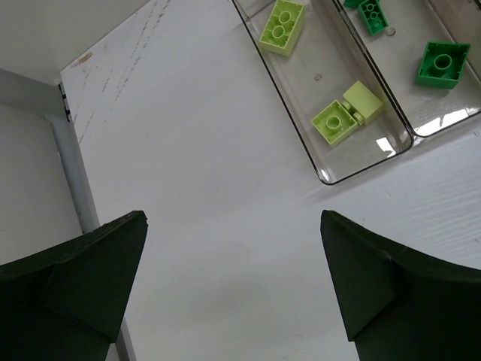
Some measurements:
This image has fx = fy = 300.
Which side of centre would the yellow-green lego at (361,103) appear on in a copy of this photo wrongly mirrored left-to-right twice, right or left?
Right.

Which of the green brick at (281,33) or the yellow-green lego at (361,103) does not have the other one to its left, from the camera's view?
The green brick.

